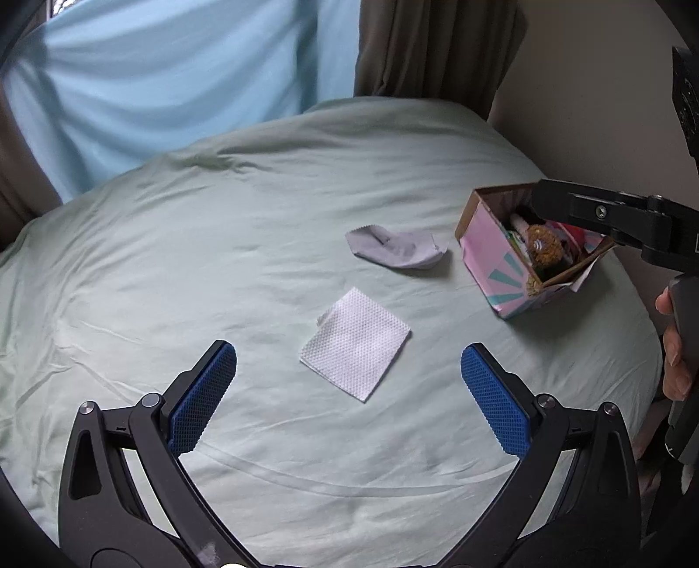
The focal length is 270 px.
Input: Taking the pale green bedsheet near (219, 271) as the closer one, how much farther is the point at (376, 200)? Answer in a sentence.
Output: With the pale green bedsheet near (219, 271) set to zero depth, the point at (376, 200) sits at 9.7 centimetres.
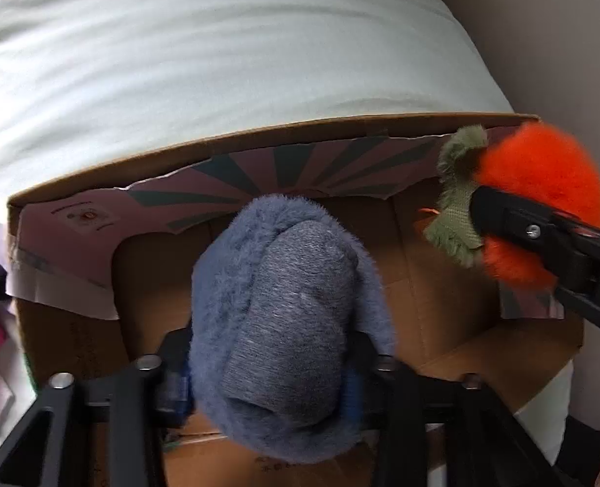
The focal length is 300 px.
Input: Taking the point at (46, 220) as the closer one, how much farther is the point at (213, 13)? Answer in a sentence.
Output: With the point at (46, 220) set to zero depth, the point at (213, 13) sits at 11.1 centimetres.
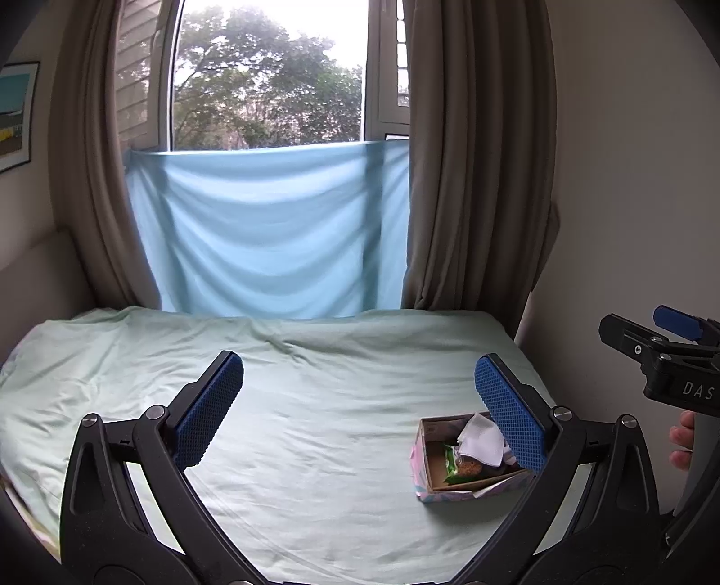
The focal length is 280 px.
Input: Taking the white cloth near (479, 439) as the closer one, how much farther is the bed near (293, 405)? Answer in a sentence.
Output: With the white cloth near (479, 439) set to zero depth, the bed near (293, 405) sits at 18.3 centimetres.
